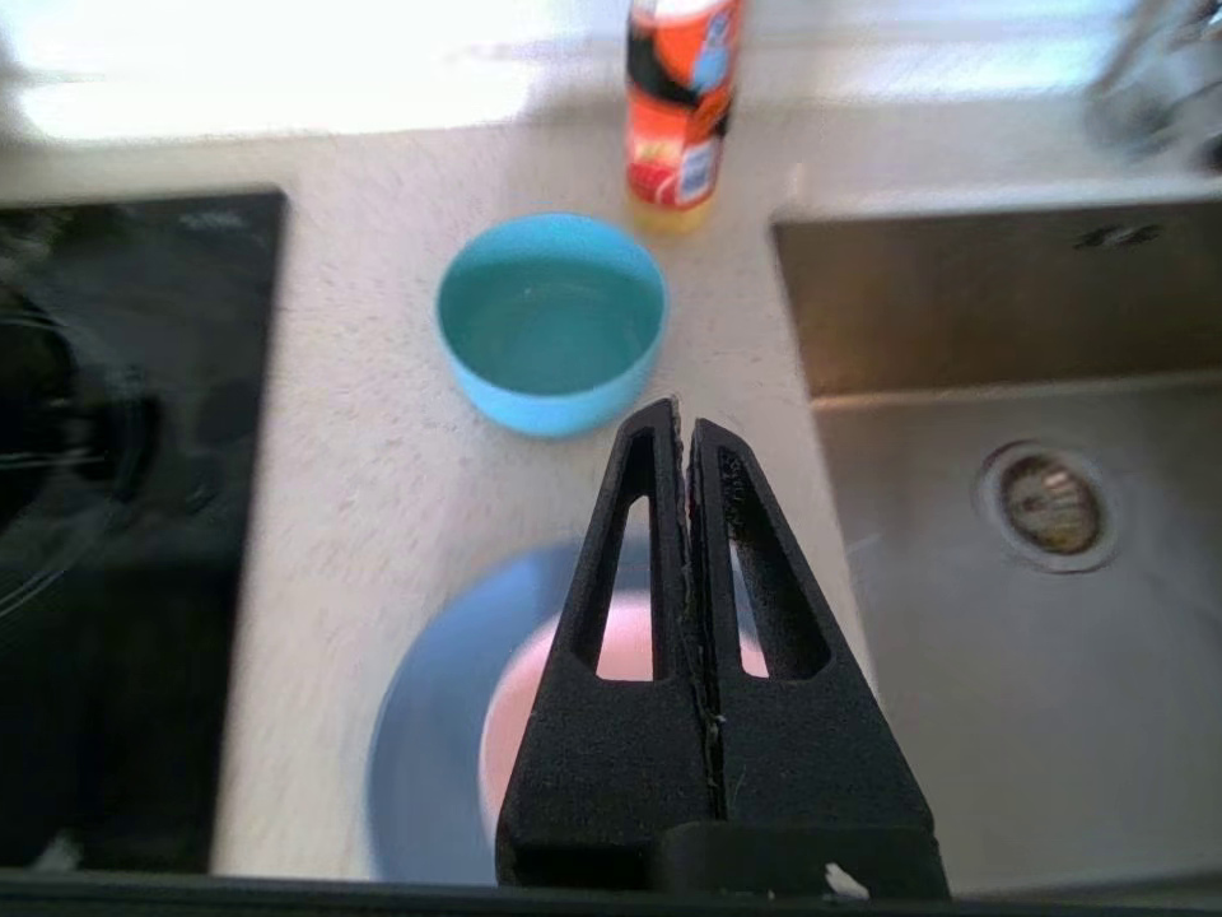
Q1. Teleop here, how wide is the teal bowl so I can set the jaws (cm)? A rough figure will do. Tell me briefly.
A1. About 11 cm, judging by the image.

